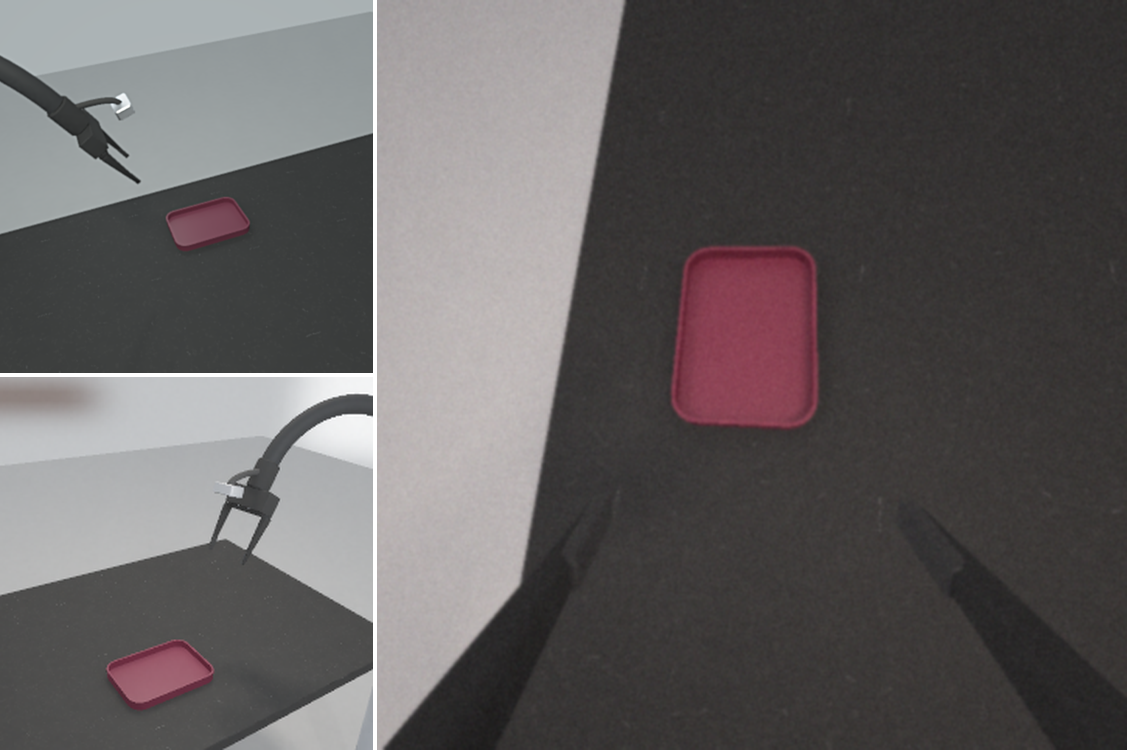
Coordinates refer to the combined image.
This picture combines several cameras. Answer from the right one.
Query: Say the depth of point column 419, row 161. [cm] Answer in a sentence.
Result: From the lens, point column 419, row 161 is about 147.8 cm away.
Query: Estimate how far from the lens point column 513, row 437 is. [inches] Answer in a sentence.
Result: Seen from the camera, point column 513, row 437 lies at a depth of 44.3 in.
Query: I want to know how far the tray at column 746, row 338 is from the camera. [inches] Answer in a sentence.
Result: From the viewpoint of this photo, the tray at column 746, row 338 is 16.9 in away.
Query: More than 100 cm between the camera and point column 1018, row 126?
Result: Nope.
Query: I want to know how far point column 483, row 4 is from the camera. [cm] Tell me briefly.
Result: Point column 483, row 4 is at a depth of 177.4 cm.
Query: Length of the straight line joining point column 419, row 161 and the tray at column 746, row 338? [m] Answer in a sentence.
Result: Measured point to point, point column 419, row 161 and the tray at column 746, row 338 are 2.035 m apart.
